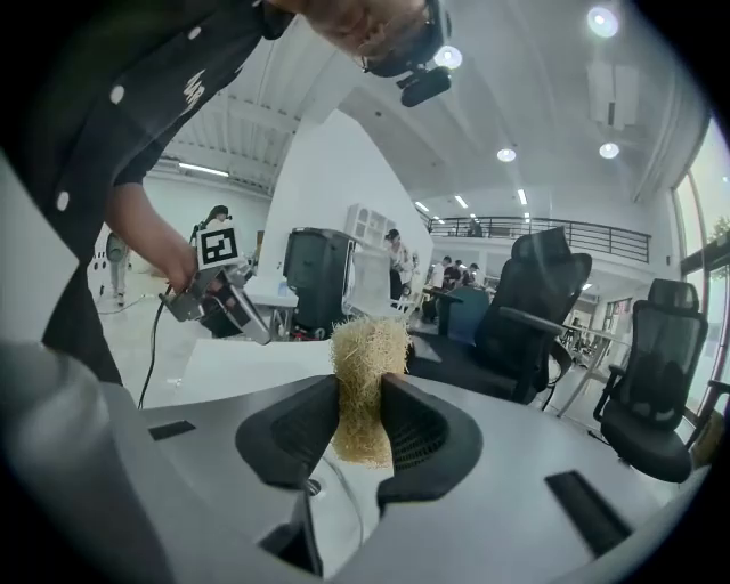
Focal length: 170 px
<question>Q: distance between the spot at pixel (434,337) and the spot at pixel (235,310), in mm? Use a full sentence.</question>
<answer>The distance separating the spot at pixel (434,337) and the spot at pixel (235,310) is roughly 906mm.</answer>
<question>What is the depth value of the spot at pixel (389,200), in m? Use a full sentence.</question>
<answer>From where the picture was taken, the spot at pixel (389,200) is about 3.347m away.</answer>
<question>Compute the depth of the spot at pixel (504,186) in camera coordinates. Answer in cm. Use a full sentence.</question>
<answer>In camera coordinates, the spot at pixel (504,186) has a depth of 417.7cm.</answer>
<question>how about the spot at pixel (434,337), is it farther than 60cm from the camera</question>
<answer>Yes.</answer>
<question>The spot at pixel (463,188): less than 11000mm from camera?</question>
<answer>Yes.</answer>
